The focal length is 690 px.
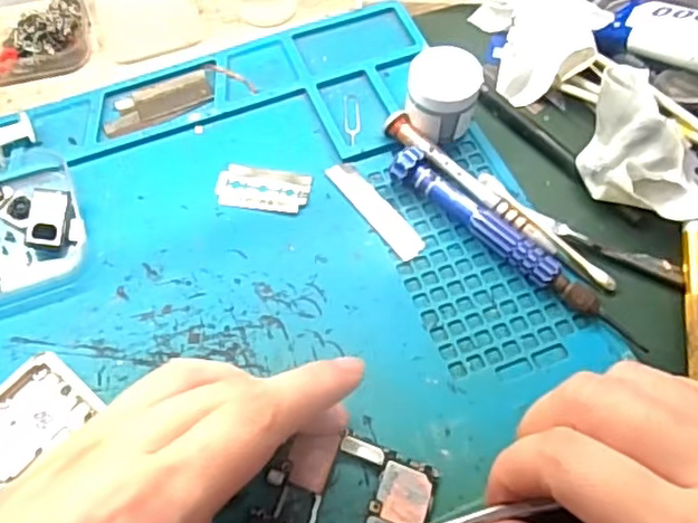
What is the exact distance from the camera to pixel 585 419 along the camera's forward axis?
0.730 ft

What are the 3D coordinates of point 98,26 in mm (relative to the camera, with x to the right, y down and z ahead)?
(-140, -131, 367)

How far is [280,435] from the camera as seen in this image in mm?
209

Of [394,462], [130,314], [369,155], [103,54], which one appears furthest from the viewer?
[103,54]

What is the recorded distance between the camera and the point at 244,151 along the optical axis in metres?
0.328

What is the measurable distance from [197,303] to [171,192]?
0.059m

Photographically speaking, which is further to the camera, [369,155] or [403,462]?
[369,155]

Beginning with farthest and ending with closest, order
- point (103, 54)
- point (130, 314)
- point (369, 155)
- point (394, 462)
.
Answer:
point (103, 54)
point (369, 155)
point (130, 314)
point (394, 462)

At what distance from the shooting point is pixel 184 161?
1.063 feet

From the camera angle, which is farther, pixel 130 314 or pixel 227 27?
pixel 227 27

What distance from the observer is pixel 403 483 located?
0.844 feet

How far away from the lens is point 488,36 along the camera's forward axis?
36.9cm

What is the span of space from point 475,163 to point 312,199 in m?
0.080

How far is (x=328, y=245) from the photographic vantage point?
0.306 meters

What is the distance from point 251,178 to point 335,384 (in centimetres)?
12.7

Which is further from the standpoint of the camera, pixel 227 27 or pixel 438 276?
pixel 227 27

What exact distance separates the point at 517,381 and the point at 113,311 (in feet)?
0.549

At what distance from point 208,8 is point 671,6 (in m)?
0.243

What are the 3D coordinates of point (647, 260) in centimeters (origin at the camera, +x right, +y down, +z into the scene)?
(12.5, -0.1, 30.5)

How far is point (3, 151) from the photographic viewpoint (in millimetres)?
315

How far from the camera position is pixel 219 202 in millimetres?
314

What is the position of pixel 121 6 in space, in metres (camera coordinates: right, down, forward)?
(-0.130, -0.146, 0.376)

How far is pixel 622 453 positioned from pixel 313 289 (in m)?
0.133
